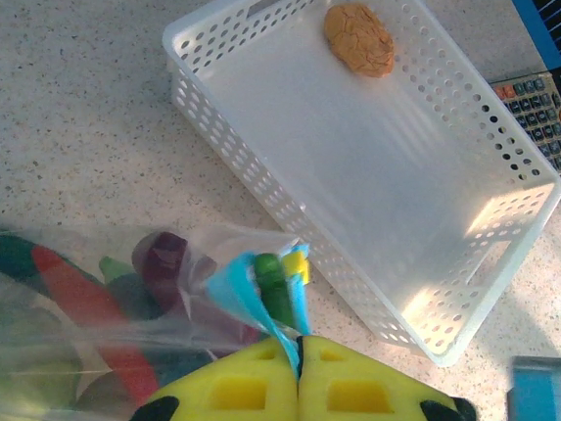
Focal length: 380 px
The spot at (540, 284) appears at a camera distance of 0.456 meters.
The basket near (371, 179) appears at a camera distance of 0.405 meters.
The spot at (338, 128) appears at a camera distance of 0.406 meters.
